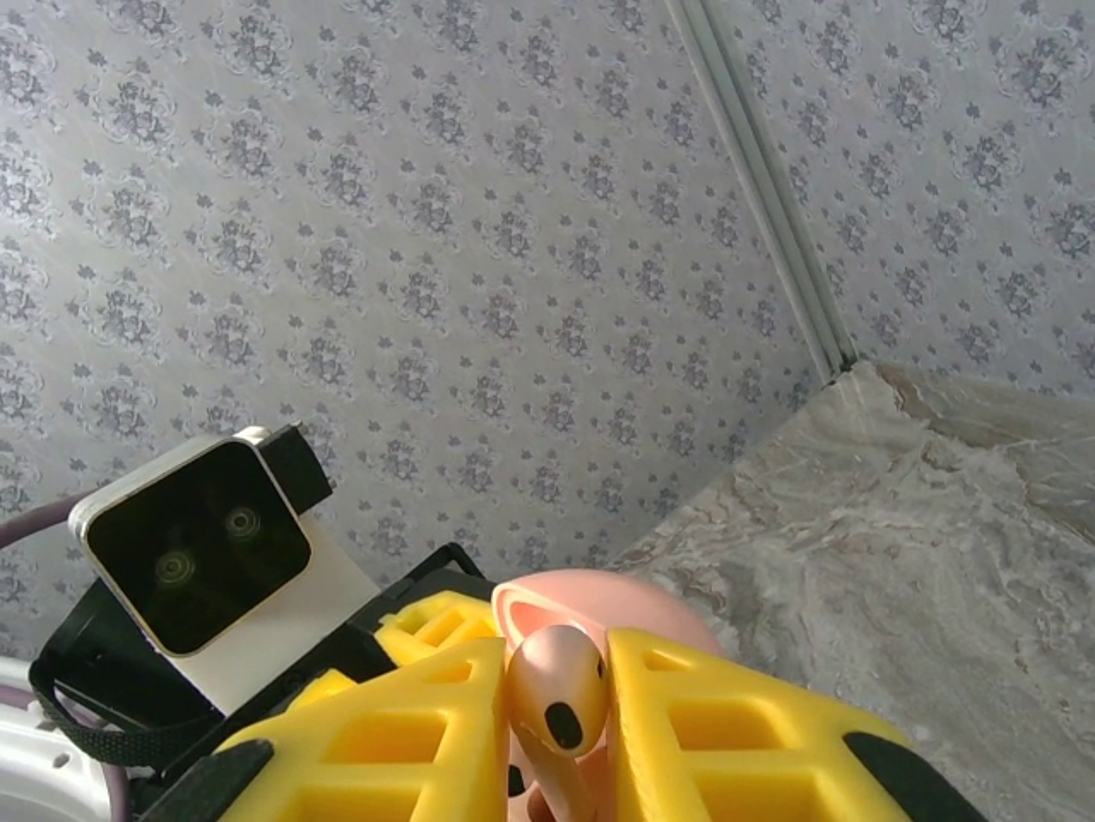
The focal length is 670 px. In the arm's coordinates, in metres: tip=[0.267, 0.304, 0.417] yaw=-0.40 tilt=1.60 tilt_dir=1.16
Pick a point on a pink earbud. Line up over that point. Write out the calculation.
Pink earbud: at (551, 677)
Spot straight below the gripper: (557, 664)
Error right in the picture ≈ 0.003 m
Error up in the picture ≈ -0.010 m
Picture right, in the arm's axes = (cos(yaw), sin(yaw)) = (cos(-0.40), sin(-0.40)) = (0.921, -0.389)
Picture up, in the arm's axes = (-sin(yaw), cos(yaw)) = (0.389, 0.921)
Move = error right × picture right + error up × picture up = 0.003 × (0.921, -0.389) + (-0.010) × (0.389, 0.921) = (-0.001, -0.010) m
Target = tip + move = (0.267, 0.304) + (-0.001, -0.010) = (0.266, 0.294) m
Distance to move = √((-0.001)² + (-0.010)²) = 0.010 m
Lined up before moving (within 0.02 m)? 0.010 < 0.02, so yes
